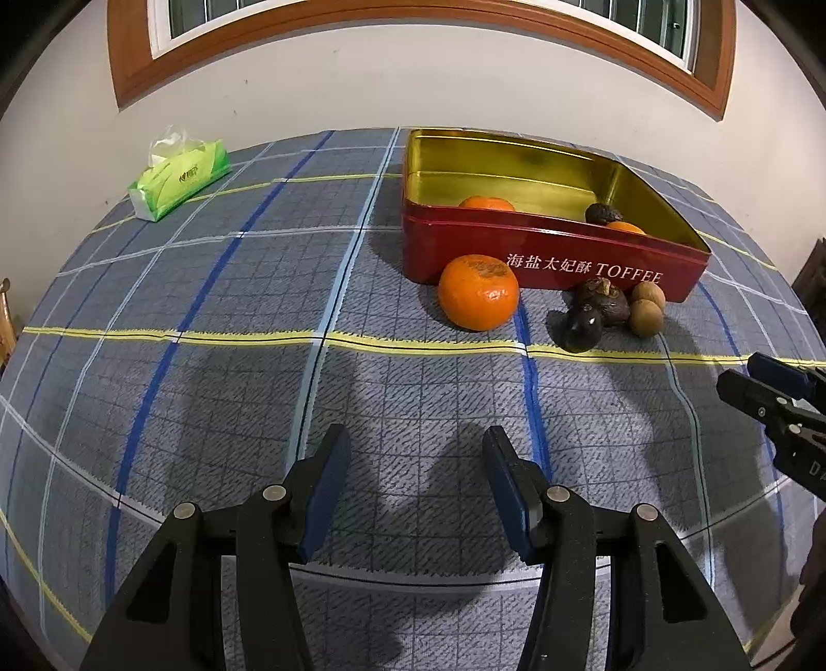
Pushing the green tissue pack near (185, 164) over toward the mandarin near (477, 292): left or right, camera view? Right.
Coming at the green tissue pack near (185, 164) from the side opposite the mandarin near (477, 292): is that the left or right in the camera image? Left.
Going from the bottom of the image toward the top, which do you get to later: the mandarin near (477, 292) or the green tissue pack near (185, 164)? The green tissue pack.
Sorting the image centre and the dark fruit near (583, 324) by x descending, which comes first, the centre or the object? The object.
